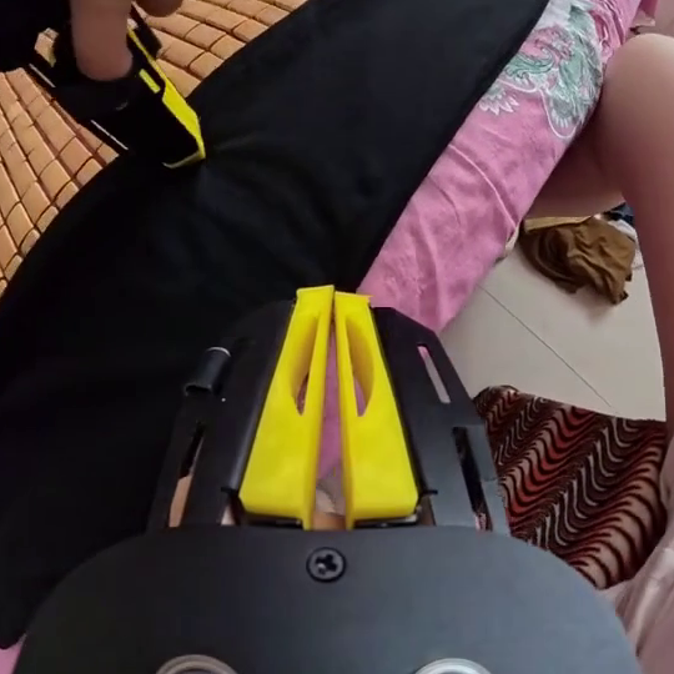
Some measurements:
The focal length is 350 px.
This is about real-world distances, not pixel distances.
the spot at 615,68 → the spot at 439,551 length: 18.3 in
lens-to-spot at 467,106 distance: 8.1 in
the spot at 556,331 z-depth: 29.8 in
d_depth(the spot at 177,326, the spot at 439,551): 6.0 in
the spot at 376,261 distance from viewpoint: 8.3 in
camera depth of the spot at 144,212: 8.0 in
the spot at 615,68 camera depth: 9.1 in
real distance the spot at 556,331 to the spot at 376,261: 29.4 in
